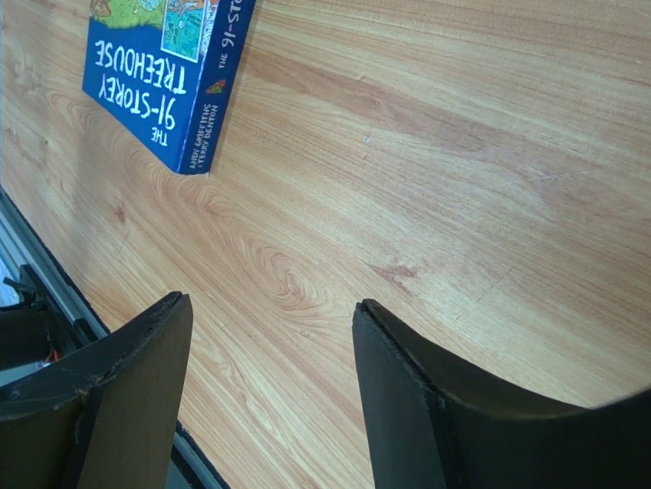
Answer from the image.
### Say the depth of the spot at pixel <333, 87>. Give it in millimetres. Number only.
228

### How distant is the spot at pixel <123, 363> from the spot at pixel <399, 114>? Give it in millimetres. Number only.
156

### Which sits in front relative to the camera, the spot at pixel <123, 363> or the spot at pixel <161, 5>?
spot at pixel <123, 363>

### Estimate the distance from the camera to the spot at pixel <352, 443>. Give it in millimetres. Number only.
247

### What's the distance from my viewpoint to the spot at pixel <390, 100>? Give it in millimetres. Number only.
210

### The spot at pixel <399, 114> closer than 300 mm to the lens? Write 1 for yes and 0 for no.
1

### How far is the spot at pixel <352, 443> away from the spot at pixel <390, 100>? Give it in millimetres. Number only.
164

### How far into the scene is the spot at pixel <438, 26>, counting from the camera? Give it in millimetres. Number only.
192

